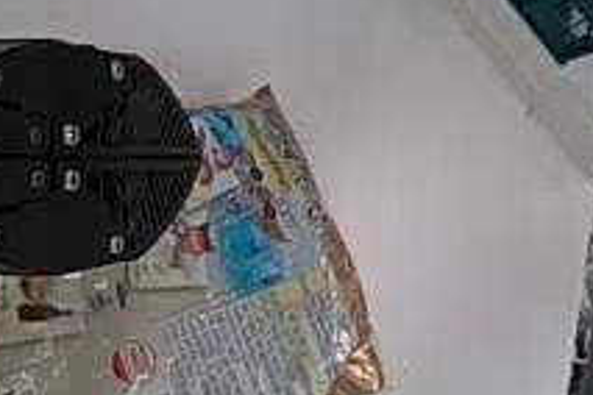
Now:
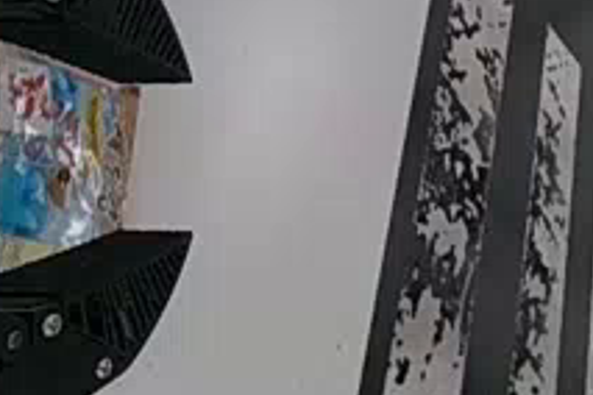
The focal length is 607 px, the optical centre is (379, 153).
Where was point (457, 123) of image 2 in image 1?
hidden
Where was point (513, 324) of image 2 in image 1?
out of view
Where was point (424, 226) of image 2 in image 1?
out of view
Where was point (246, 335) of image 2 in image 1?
out of view
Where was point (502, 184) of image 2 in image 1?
out of view
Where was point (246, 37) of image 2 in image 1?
[426, 325]
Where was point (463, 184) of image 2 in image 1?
hidden
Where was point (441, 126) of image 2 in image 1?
hidden
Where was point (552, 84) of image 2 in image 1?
out of view
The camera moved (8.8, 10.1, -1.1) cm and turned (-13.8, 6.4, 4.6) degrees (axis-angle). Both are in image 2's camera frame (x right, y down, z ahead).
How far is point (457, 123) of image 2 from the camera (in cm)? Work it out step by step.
Match in image 1: hidden, so can't triangulate
Depth ≈ 209.8 cm
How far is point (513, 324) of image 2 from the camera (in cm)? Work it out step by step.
Match in image 1: out of view, so can't triangulate
Depth ≈ 227.6 cm
